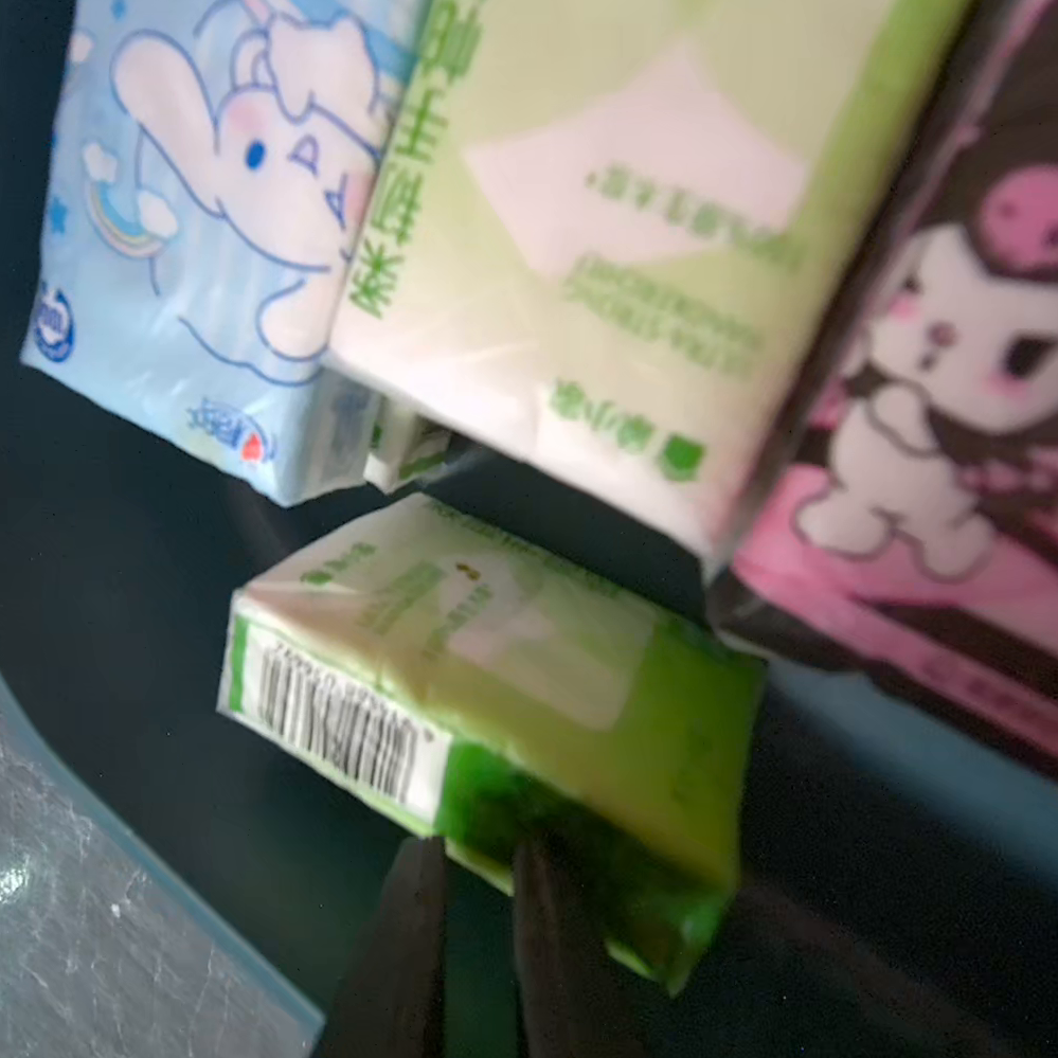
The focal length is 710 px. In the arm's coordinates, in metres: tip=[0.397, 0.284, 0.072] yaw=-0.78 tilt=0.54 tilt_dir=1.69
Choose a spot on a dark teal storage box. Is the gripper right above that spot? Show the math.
Dark teal storage box: at (922, 910)
Spot straight below the gripper: (478, 874)
Gap right in the image: about 0.059 m
Gap up in the image: about -0.022 m
Image right, in the arm's axes = (cos(yaw), sin(yaw)) = (cos(-0.78), sin(-0.78)) = (0.711, -0.703)
Image up, in the arm's axes = (-sin(yaw), cos(yaw)) = (0.703, 0.711)
Move = gap right * image right + gap up * image up = 0.059 * (0.711, -0.703) + (-0.022) * (0.703, 0.711) = (0.026, -0.057) m
New position = tip + move = (0.397, 0.284) + (0.026, -0.057) = (0.423, 0.227) m
Distance to move = sqrt(0.026^2 + (-0.057)^2) = 0.063 m
Lined up (within 0.02 m)? 0.063 >= 0.02, so no
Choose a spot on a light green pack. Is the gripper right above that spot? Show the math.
Light green pack: at (478, 685)
Spot straight below the gripper: (478, 874)
Gap right in the image: about -0.002 m
Gap up in the image: about 0.023 m
Image right, in the arm's axes = (cos(yaw), sin(yaw)) = (cos(-0.78), sin(-0.78)) = (0.711, -0.703)
Image up, in the arm's axes = (-sin(yaw), cos(yaw)) = (0.703, 0.711)
Move = gap right * image right + gap up * image up = -0.002 * (0.711, -0.703) + 0.023 * (0.703, 0.711) = (0.015, 0.018) m
New position = tip + move = (0.397, 0.284) + (0.015, 0.018) = (0.412, 0.302) m
Distance to move = sqrt(0.015^2 + 0.018^2) = 0.023 m
Lined up (within 0.02 m)? 0.023 >= 0.02, so no
